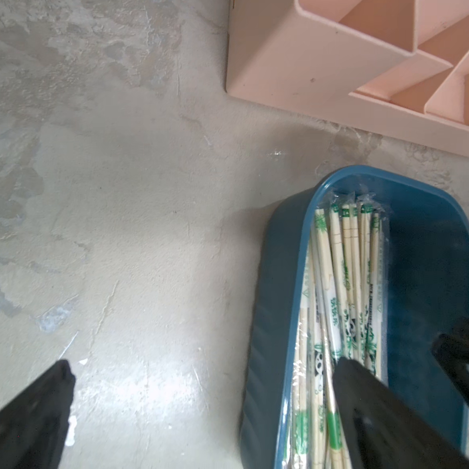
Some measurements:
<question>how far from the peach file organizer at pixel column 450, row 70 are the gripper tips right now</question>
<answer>0.262 metres.</answer>
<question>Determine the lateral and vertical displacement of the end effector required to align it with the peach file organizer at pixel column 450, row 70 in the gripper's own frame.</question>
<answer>Right: 0.182 metres and up: 0.093 metres.</answer>
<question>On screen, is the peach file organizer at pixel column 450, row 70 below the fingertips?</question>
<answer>No.</answer>
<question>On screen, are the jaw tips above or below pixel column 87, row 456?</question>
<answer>Above.</answer>
